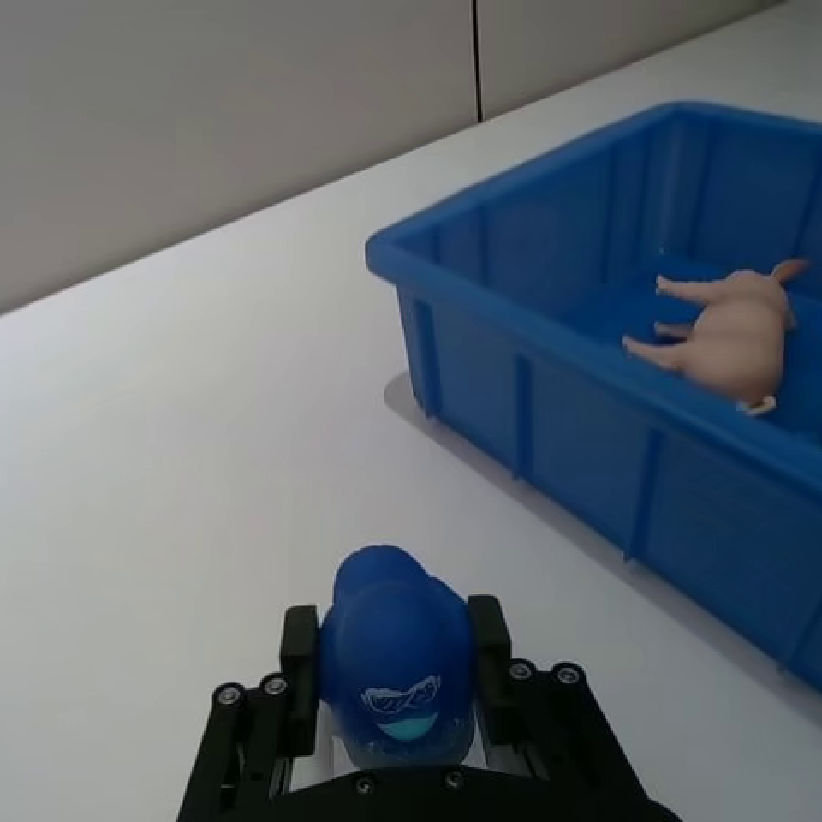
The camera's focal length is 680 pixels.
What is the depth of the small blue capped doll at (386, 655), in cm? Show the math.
Actual span ≈ 3.4 cm
Opposite edges: (321, 658), (474, 653)
Span in the image = √((474 - 321)² + (658 - 653)²) = 153 px
Depth = focal length · actual span / span in the image = 680 · 3.4 / 153 = 15.1 cm
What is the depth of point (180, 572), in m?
0.222
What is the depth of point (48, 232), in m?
0.389
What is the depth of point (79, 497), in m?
0.256
